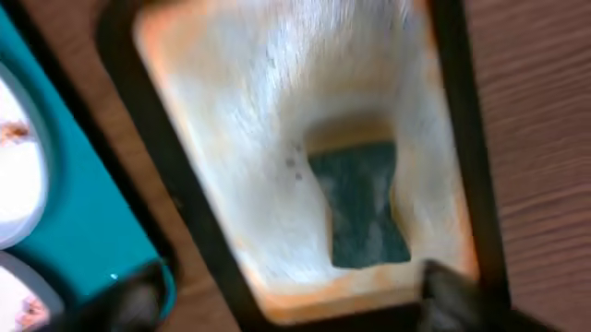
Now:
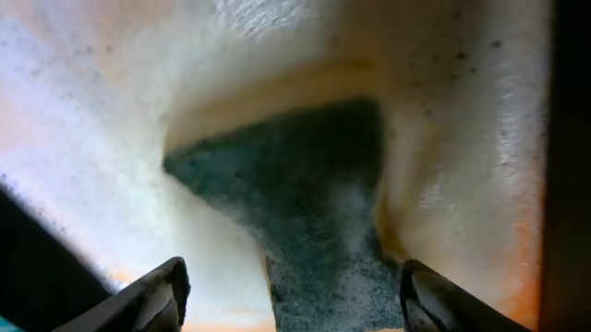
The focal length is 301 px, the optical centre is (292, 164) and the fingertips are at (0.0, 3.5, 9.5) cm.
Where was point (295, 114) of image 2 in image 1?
[359, 145]
